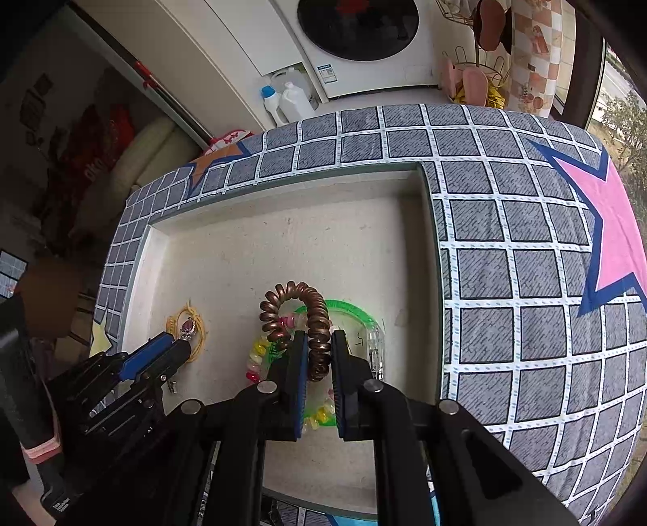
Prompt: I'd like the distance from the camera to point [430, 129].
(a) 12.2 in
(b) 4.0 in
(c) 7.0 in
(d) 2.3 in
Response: (c)

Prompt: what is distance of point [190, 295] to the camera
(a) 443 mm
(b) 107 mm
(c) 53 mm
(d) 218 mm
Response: (d)

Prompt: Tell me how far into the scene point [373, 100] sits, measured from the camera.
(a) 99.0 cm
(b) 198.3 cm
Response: (a)

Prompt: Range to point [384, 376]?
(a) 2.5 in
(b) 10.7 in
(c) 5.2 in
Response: (c)

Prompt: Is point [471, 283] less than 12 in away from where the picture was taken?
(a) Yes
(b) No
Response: (a)

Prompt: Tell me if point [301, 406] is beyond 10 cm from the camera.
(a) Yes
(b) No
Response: (b)

